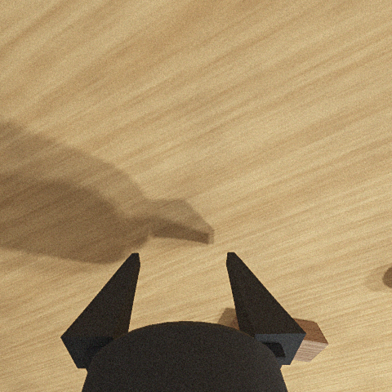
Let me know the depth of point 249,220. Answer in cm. 15.2 cm
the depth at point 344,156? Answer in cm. 13.5 cm
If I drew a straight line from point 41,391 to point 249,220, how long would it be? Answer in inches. 13.9 in
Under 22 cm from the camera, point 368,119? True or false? True
